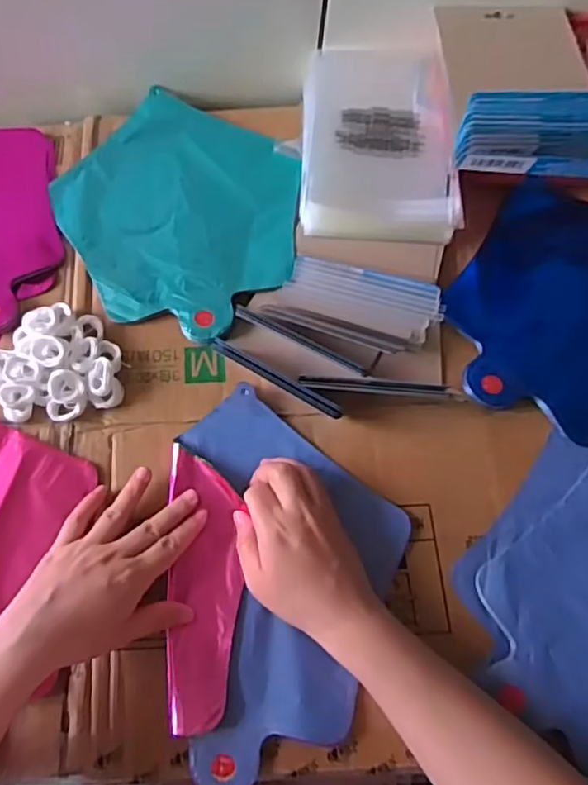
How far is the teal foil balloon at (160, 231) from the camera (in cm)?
55.7
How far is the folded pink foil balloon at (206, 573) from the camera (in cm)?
44.7
